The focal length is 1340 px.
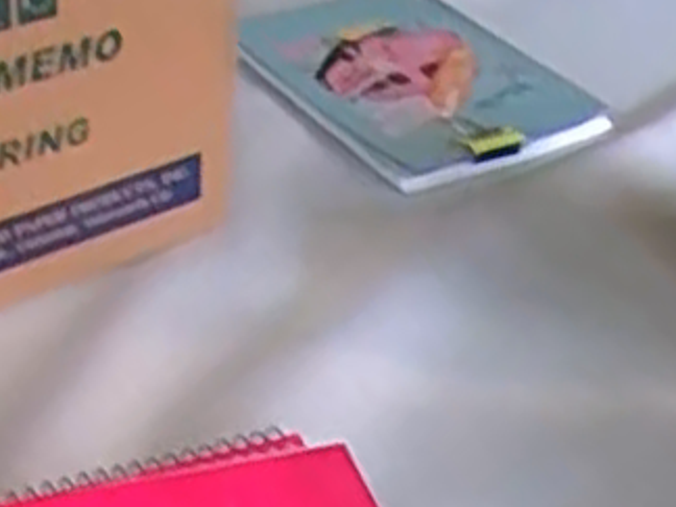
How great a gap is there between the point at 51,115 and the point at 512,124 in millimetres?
327

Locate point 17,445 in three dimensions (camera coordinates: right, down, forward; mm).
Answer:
(-142, 85, 582)

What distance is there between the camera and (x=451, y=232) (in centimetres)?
72.5

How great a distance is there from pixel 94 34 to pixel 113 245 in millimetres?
114

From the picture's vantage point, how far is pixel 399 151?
0.782 m

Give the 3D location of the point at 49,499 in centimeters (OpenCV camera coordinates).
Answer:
(-9.4, 8.0, 42.7)

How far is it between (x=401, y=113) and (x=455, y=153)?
59mm

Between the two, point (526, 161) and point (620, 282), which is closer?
point (620, 282)

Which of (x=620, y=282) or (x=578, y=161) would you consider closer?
(x=620, y=282)

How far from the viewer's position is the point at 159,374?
603mm

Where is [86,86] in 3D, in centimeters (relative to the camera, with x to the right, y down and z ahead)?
(-11.6, -7.7, 61.0)

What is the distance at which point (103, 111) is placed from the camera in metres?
0.620

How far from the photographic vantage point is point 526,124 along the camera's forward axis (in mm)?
834

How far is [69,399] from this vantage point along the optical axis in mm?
598

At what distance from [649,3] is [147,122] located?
543 mm

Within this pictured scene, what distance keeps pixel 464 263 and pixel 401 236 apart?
38mm

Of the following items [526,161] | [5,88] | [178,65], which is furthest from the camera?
[526,161]

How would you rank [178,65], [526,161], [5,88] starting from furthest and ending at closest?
1. [526,161]
2. [178,65]
3. [5,88]

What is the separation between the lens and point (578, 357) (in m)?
0.651

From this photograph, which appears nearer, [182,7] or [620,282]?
[182,7]

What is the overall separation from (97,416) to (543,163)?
1.066ft

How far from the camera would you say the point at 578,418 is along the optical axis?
1.999ft

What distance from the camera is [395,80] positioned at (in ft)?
2.841
